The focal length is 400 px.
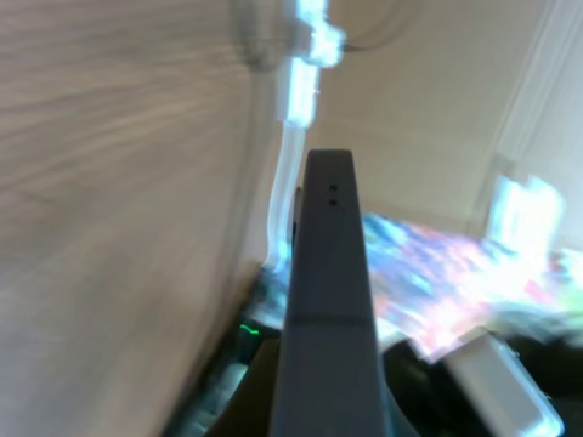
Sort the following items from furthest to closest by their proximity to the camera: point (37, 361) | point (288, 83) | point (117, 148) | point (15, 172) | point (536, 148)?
point (536, 148)
point (288, 83)
point (117, 148)
point (37, 361)
point (15, 172)

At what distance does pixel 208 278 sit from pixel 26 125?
313 millimetres

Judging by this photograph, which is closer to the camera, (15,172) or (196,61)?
(15,172)

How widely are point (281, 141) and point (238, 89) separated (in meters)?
0.25

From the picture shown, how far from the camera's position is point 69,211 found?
0.22 metres

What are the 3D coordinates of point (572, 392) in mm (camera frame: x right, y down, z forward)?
(148, 92, 204)

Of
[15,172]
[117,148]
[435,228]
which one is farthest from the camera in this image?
[435,228]

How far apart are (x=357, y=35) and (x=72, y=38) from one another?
0.77 metres

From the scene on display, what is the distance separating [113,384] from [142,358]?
0.04 meters

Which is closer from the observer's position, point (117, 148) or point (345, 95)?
point (117, 148)

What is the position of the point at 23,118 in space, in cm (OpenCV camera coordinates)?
(-11.9, -4.5, 17.6)

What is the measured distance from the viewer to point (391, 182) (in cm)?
98.9

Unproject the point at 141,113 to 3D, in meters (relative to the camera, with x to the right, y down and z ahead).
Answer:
(-0.100, -0.070, 0.264)

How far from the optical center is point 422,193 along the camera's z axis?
3.230 ft

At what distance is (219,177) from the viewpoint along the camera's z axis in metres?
0.43

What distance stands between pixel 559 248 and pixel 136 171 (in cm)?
105.3

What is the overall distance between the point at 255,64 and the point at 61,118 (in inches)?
12.12

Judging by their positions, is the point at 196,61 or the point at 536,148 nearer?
the point at 196,61

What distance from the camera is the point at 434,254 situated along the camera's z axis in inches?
41.68

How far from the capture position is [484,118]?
866mm

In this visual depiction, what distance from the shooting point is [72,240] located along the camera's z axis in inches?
8.86

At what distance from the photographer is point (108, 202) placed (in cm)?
25.0

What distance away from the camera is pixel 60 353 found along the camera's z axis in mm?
236
